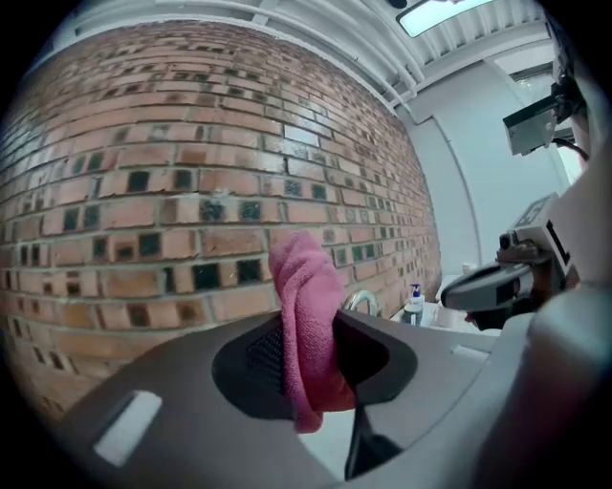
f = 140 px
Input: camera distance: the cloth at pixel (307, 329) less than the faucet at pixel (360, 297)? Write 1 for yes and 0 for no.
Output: 1
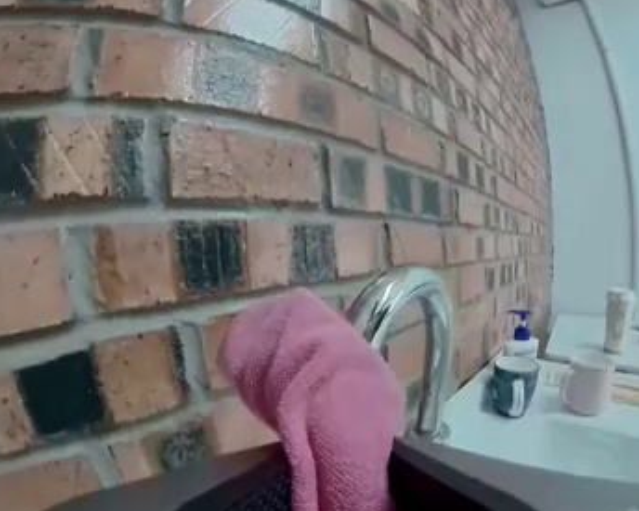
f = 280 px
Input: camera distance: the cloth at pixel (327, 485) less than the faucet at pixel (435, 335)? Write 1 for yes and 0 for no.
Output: 1
